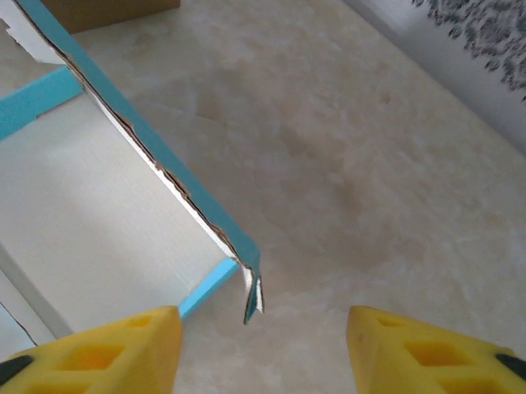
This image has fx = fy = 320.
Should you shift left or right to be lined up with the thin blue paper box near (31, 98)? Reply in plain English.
To line up with the thin blue paper box near (31, 98), the gripper must shift left.

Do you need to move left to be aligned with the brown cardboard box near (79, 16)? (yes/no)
yes

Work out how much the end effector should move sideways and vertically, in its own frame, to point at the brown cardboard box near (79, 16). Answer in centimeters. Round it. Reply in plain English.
The alignment correction needed for the brown cardboard box near (79, 16) in the gripper's own frame is 17 centimeters to the left and 10 centimeters up.

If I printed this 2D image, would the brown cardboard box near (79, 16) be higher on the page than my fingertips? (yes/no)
Yes.

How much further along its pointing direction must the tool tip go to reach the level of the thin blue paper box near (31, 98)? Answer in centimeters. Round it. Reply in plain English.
In the gripper's forward direction, the gap from the tips to the thin blue paper box near (31, 98) measures 19 centimeters.

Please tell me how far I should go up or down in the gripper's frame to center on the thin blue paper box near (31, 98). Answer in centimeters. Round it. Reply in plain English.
For the arm to point straight at the thin blue paper box near (31, 98), its up/down shift in the gripper frame is 4 centimeters up.

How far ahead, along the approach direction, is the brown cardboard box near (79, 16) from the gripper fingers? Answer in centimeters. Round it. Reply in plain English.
The axial distance from the jaws to the brown cardboard box near (79, 16) is 26 centimeters.

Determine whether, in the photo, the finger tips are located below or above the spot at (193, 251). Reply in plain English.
The finger tips appear below the spot at (193, 251) in the photo.

